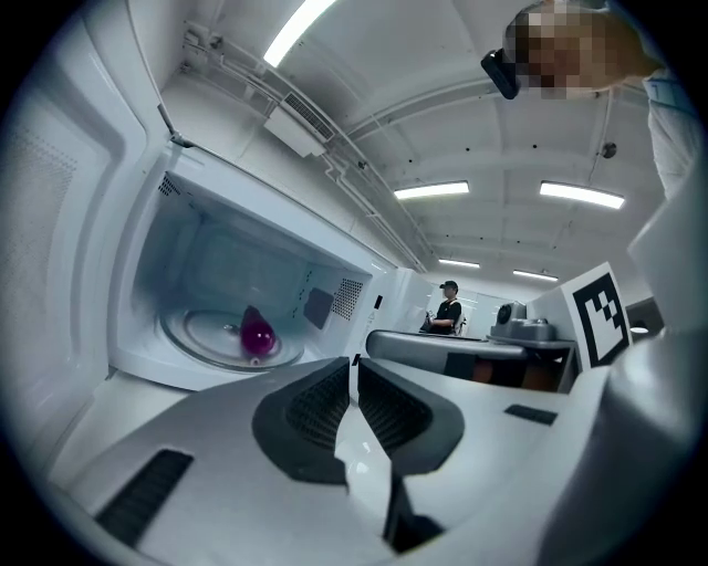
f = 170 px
In camera coordinates, point [413, 130] has a depth of one hundred ninety-nine centimetres.
In camera coordinates, point [362, 140] has a depth of two hundred forty-nine centimetres.
In camera coordinates, point [316, 175] has a depth of two hundred eighty-one centimetres.
In camera coordinates, point [498, 261] has a depth of four hundred thirty-six centimetres.
In camera coordinates, point [205, 324] has a depth of twenty-two centimetres.
In camera coordinates, point [268, 213] has a depth of fifteen centimetres.
